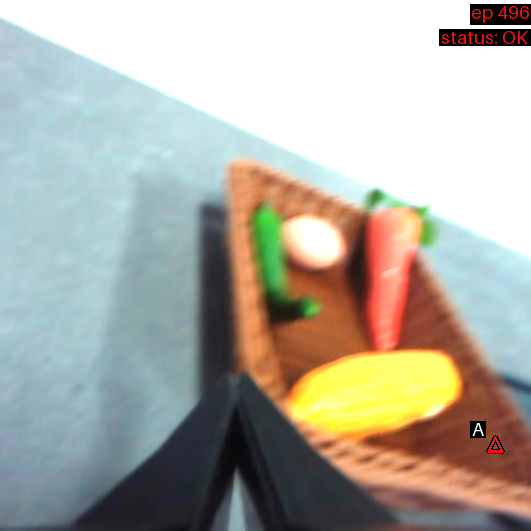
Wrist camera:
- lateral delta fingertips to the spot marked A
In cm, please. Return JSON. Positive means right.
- {"right_cm": 15.8}
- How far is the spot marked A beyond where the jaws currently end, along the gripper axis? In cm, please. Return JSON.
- {"result_cm": 14.7}
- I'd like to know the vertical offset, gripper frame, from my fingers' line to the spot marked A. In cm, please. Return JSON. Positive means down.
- {"down_cm": 14.0}
